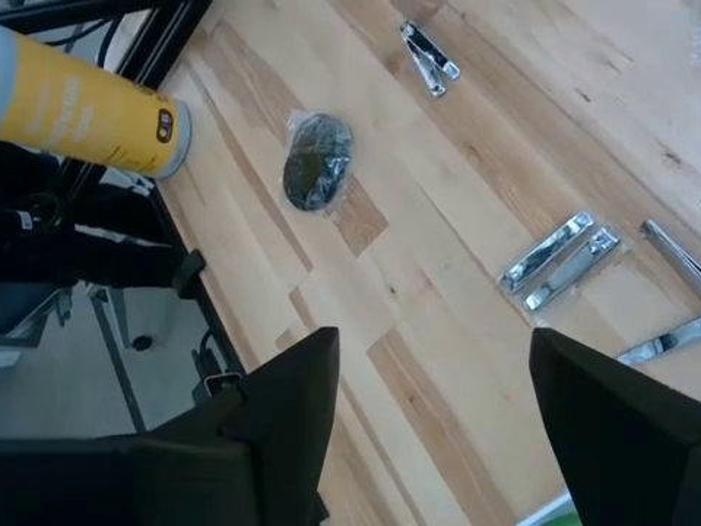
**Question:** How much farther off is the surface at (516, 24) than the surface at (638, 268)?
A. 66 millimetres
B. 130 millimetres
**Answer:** A

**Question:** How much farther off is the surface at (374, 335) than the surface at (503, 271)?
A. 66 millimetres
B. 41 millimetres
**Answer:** A

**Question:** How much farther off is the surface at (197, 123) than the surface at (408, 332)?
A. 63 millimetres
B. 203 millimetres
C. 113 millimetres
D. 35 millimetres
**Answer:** B

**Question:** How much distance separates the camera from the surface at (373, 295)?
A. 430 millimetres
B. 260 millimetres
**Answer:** A

